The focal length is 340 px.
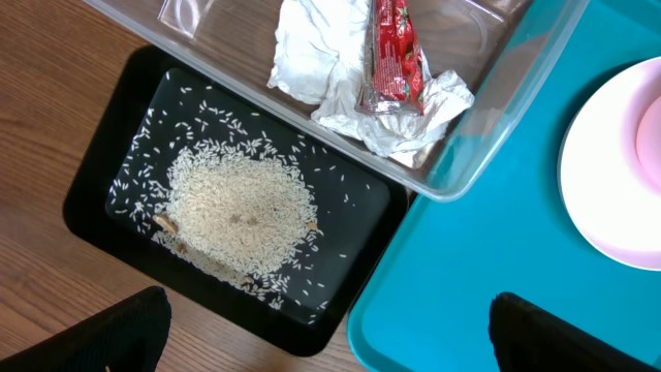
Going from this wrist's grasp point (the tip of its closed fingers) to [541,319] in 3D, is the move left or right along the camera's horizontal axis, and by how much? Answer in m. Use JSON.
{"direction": "right", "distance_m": 0.048}

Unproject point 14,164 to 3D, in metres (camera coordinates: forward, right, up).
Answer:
(0.338, -0.323, 0.023)

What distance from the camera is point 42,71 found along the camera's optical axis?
325 millimetres

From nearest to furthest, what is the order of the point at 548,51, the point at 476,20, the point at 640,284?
the point at 548,51 → the point at 476,20 → the point at 640,284

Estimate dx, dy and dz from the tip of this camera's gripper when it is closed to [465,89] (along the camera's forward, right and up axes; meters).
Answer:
(0.165, 0.105, 0.110)

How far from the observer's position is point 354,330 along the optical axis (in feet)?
1.072

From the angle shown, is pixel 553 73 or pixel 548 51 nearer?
pixel 548 51

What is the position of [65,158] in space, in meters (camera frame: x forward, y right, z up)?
(0.334, -0.269, 0.029)

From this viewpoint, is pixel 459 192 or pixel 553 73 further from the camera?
pixel 553 73

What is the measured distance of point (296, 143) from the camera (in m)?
0.318

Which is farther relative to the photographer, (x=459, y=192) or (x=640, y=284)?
(x=640, y=284)

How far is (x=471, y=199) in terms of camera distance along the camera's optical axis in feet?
1.040

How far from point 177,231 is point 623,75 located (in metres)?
0.434

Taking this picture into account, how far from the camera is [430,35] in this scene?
30.1cm

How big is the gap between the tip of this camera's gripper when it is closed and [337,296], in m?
0.250

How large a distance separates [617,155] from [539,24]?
0.497ft

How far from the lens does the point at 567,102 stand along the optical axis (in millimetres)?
304

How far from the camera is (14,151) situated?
0.336 metres

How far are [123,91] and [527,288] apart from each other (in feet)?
1.372

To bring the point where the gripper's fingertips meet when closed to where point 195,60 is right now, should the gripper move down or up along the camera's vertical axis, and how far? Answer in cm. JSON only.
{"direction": "up", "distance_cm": 12.6}

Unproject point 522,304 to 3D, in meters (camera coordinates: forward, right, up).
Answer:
(0.083, 0.047, -0.029)

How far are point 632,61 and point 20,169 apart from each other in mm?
597

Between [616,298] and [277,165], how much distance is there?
13.83 inches

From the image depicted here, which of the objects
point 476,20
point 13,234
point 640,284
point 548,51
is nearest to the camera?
point 548,51

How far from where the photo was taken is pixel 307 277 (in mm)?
335

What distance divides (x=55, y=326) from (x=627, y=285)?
58.6cm

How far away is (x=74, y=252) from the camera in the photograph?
34.6cm
